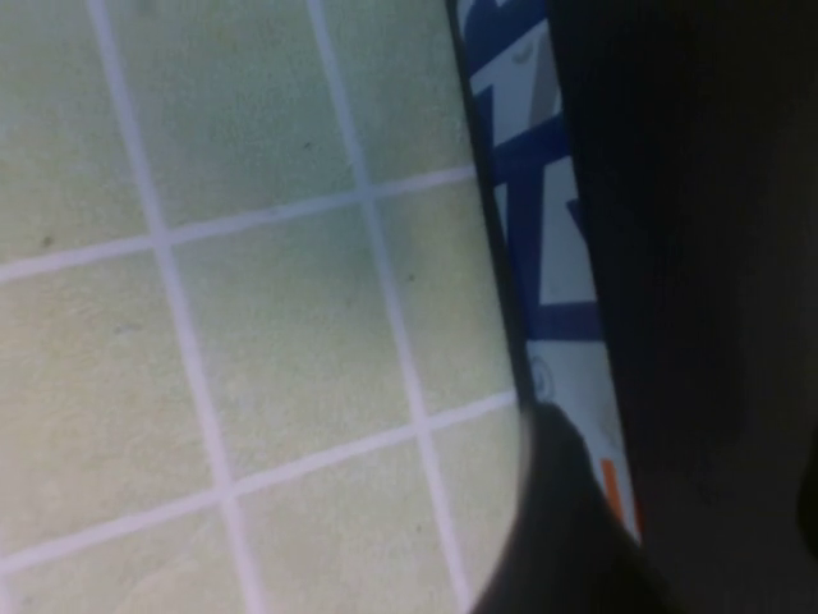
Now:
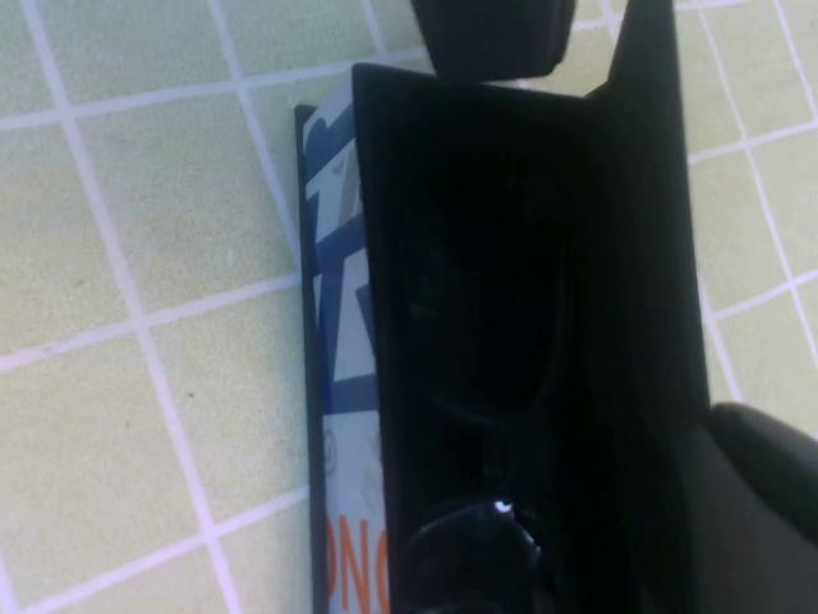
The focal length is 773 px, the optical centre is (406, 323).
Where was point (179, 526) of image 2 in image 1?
[392, 414]
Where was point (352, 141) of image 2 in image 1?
moved
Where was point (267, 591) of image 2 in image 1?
[475, 494]
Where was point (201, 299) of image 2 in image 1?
[427, 172]
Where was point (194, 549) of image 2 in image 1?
[405, 440]
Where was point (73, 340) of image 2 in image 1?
[298, 203]
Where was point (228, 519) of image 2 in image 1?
[440, 414]
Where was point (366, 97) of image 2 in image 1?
moved
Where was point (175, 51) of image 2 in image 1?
out of view
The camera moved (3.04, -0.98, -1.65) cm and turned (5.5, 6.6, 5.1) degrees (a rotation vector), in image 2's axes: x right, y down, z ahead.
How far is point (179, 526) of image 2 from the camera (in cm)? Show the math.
In image 1: (392, 414)
Lens distortion: small
With the camera's turn undone = (392, 414) rotated by (-5.5, -6.6, -5.1) degrees = (313, 496)
Parallax in x = 313 - 179 = 134 px
Pixels from centre = 313 - 406 = -93 px
Depth = (focal length × move right - pixels from centre × move ahead) / parallax = (773 × 3.04 - (-93) × (-1.65)) / 134 = (2349.92 - 153.45) / 134 = 2196.47 / 134 = 16.4 cm
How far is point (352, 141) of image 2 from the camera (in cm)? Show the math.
In image 1: it moved, so can't triangulate
Depth by eye ≈ 15.3 cm
